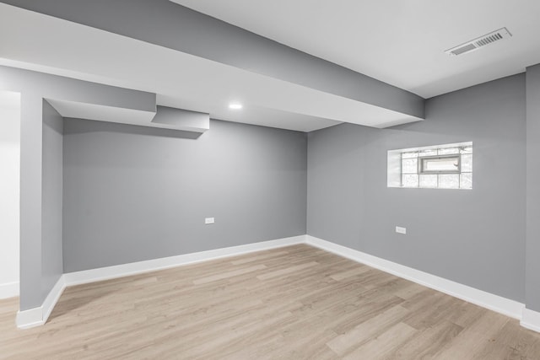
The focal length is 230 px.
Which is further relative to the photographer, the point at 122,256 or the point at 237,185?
the point at 237,185

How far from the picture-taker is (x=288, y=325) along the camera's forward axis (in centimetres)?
225

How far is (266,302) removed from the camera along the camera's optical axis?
266cm

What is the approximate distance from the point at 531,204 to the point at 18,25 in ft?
13.5

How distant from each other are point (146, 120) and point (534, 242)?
178 inches

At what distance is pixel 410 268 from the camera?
10.8 ft

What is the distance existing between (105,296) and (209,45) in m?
3.02

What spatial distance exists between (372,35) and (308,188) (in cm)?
365

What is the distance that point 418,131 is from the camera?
3.22 m

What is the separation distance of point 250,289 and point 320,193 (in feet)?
8.43

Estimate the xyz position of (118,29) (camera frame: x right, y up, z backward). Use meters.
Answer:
(-0.86, 0.85, -1.33)

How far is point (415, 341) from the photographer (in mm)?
2041

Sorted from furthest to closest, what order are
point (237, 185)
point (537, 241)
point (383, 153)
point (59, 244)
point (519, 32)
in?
point (237, 185) > point (383, 153) > point (59, 244) > point (537, 241) > point (519, 32)

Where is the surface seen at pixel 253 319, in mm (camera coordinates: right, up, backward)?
(-165, -1394, -2338)

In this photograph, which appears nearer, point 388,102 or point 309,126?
point 388,102

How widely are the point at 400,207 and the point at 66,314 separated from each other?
14.0 feet

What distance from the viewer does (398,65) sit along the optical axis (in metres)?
2.25

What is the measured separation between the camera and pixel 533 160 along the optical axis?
7.27ft

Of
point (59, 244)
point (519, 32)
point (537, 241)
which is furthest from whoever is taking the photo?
point (59, 244)

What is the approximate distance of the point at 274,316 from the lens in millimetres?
2383

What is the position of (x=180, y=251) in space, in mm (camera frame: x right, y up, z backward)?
(-1462, -1167, -3799)

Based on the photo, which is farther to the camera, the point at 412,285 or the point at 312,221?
the point at 312,221

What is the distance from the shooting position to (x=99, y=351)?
6.22ft
